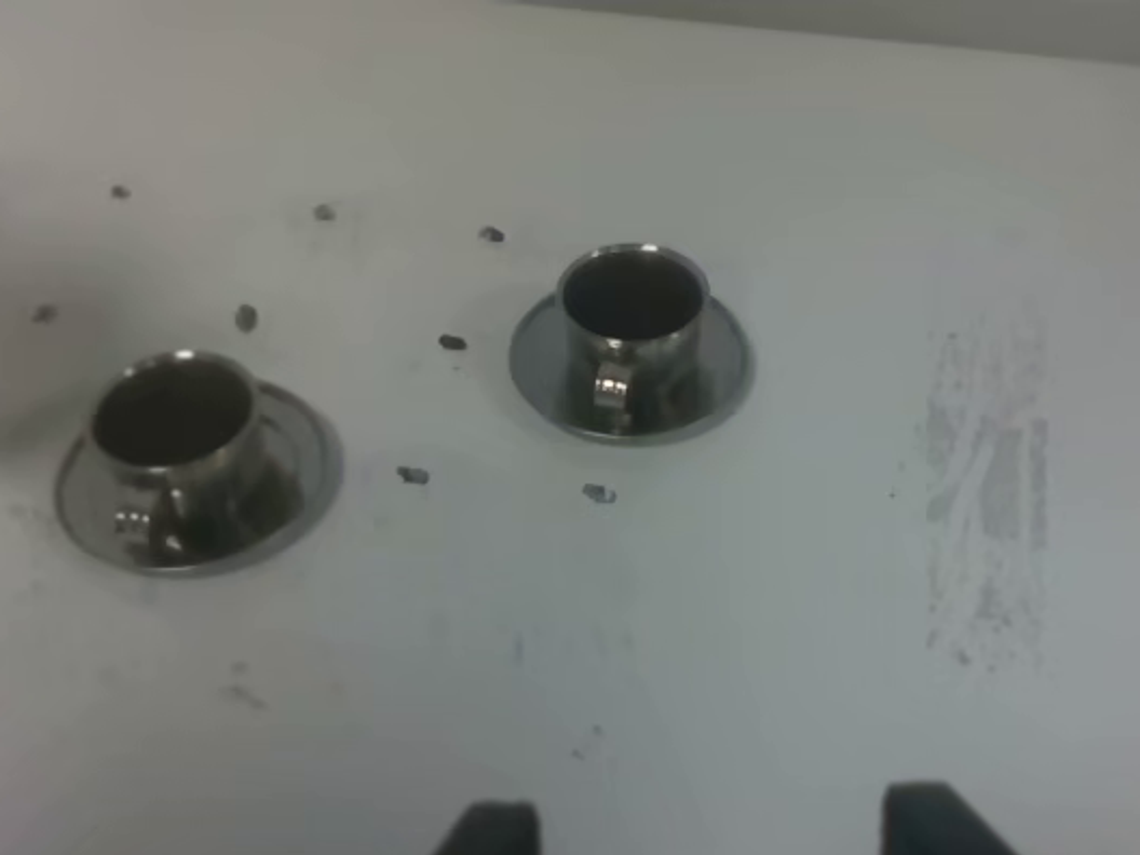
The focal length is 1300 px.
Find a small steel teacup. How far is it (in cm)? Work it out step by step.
Pixel: (178, 437)
Opposite edges: (175, 353), (175, 555)
Span in the image = 555 - 353 = 202 px
Actual span: about 7.4 cm
Distance = focal length * actual span / span in the image = 1300 * 7.4 / 202 = 47.6 cm
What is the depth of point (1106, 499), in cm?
48.0
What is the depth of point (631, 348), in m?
0.473
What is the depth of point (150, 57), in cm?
67.0
